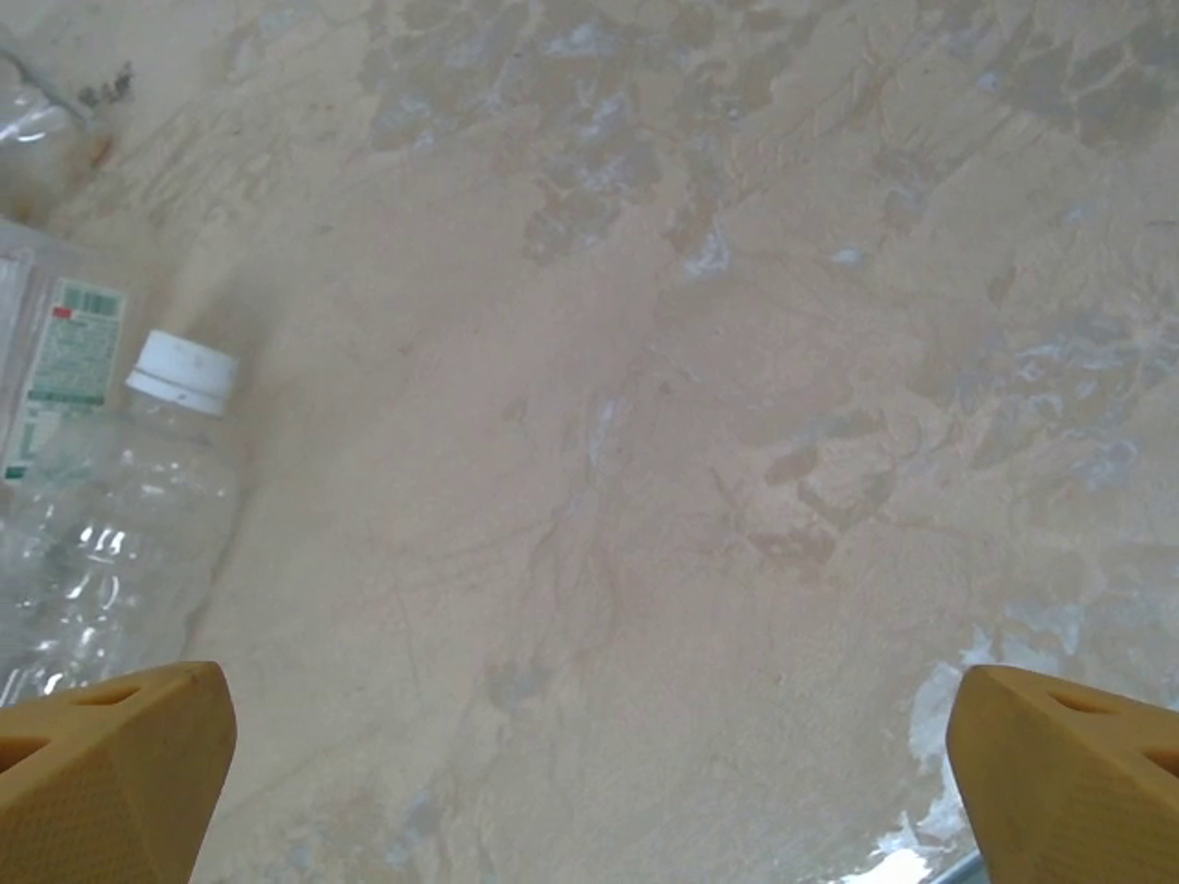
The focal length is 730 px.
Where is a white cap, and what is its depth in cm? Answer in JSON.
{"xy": [181, 372], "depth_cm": 23.7}
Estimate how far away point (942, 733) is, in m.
0.22
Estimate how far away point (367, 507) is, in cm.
26.5
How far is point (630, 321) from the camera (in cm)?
25.6
